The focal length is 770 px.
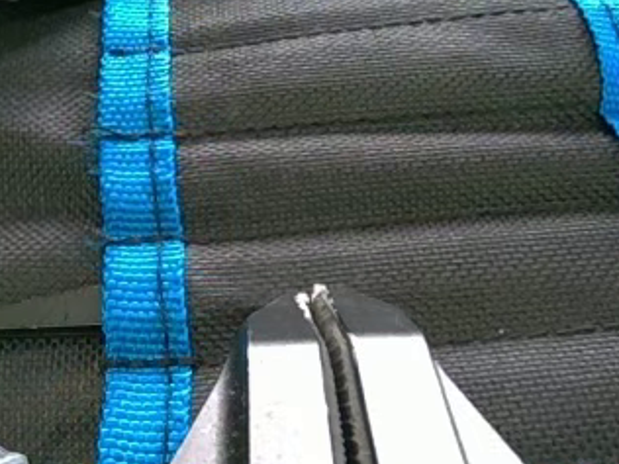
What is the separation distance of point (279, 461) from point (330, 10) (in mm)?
98

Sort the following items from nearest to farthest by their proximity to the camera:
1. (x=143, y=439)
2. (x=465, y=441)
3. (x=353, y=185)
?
(x=465, y=441) → (x=143, y=439) → (x=353, y=185)

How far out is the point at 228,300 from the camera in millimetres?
108

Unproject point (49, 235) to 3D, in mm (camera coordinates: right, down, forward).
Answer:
(-40, 1, 114)

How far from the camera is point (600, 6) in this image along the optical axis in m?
0.137

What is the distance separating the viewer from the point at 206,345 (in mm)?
104

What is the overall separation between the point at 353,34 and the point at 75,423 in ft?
0.258

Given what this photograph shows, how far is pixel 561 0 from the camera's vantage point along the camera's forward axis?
140mm

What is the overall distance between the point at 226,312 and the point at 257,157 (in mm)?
26

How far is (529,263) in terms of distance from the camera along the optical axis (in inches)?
4.50

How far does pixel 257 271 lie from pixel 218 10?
5.5cm

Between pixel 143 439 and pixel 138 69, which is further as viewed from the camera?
pixel 138 69

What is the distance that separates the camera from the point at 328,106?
12.5 centimetres

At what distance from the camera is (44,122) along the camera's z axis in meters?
0.124

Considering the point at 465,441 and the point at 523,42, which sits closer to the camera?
the point at 465,441

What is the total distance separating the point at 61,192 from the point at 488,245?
66 millimetres

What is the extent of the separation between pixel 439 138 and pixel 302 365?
0.205ft

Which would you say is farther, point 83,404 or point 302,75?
point 302,75

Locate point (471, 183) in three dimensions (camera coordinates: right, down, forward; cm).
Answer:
(2.4, -0.7, 12.0)

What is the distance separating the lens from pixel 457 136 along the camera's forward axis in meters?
0.124

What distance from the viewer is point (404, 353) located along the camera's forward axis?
0.074 metres

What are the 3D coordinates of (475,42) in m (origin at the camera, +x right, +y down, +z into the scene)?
(0.027, -0.032, 0.132)

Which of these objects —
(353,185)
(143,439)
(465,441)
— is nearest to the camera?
(465,441)
